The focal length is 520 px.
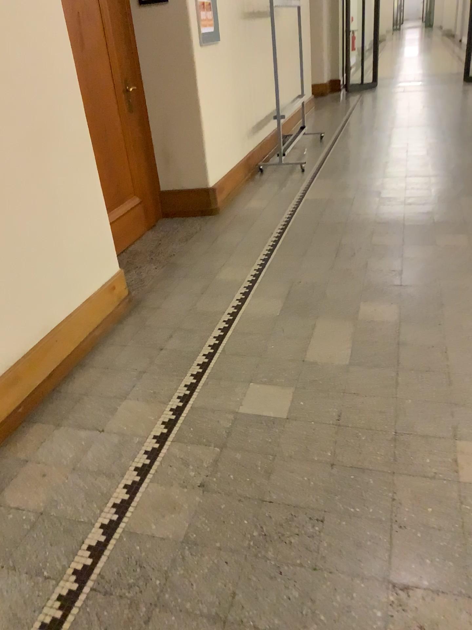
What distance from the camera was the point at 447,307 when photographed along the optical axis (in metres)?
2.62

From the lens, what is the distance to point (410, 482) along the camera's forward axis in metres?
1.69

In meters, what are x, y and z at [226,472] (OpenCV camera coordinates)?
(-0.03, 0.57, 1.81)

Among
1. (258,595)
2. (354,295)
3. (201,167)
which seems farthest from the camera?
(201,167)

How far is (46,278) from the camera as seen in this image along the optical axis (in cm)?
232

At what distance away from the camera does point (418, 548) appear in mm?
1481

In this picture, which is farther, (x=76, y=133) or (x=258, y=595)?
(x=76, y=133)

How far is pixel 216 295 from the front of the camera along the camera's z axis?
301 cm

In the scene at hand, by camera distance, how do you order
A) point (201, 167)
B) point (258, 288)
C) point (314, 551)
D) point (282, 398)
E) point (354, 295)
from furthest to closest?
point (201, 167), point (258, 288), point (354, 295), point (282, 398), point (314, 551)

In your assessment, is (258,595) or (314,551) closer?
(258,595)

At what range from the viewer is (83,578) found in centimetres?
151

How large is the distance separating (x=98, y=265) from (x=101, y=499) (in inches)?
52.7

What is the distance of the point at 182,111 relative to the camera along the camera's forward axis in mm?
4035

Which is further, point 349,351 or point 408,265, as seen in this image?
point 408,265

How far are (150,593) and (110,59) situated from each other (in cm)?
326

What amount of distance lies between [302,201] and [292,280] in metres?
1.47

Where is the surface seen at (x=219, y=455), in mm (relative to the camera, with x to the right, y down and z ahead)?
(-58, 529, 1883)

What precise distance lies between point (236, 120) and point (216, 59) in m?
0.63

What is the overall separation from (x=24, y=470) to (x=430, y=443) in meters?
1.46

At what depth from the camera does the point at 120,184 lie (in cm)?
375

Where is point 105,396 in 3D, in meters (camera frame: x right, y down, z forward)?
(-0.56, 0.38, 2.26)

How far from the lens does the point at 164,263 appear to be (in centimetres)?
350

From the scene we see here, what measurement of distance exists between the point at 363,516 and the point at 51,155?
6.26 ft
